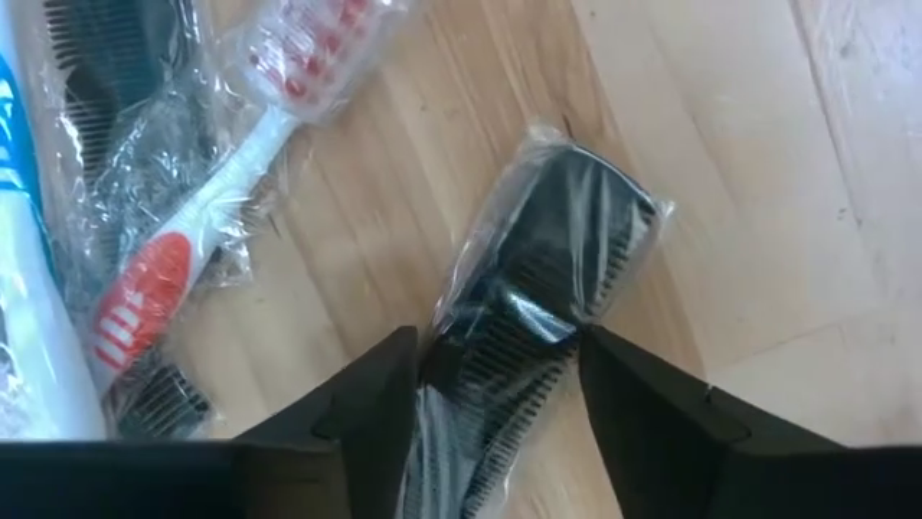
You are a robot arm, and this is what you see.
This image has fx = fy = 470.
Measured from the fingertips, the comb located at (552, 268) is 3.3cm away.
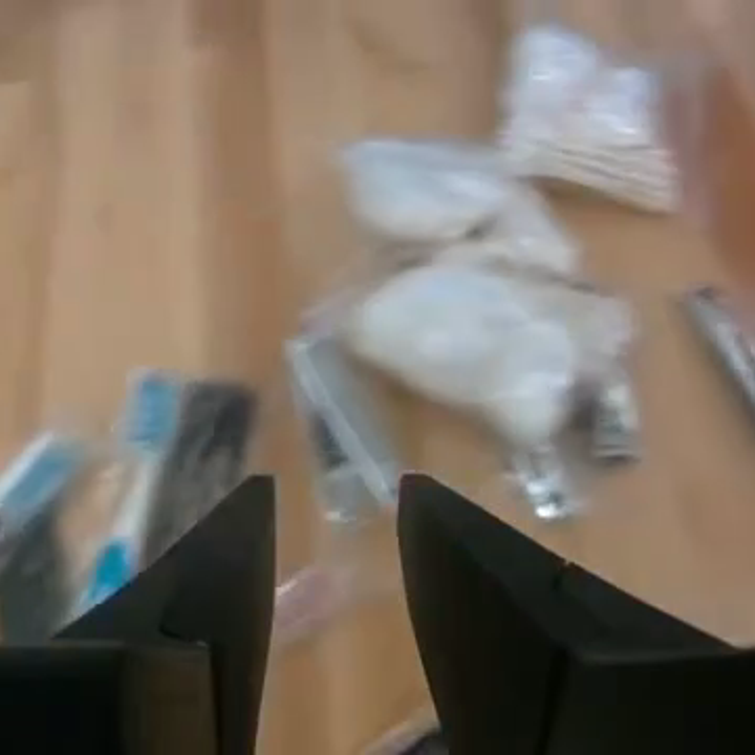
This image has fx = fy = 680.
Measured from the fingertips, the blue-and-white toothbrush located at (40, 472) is 18.4cm away.
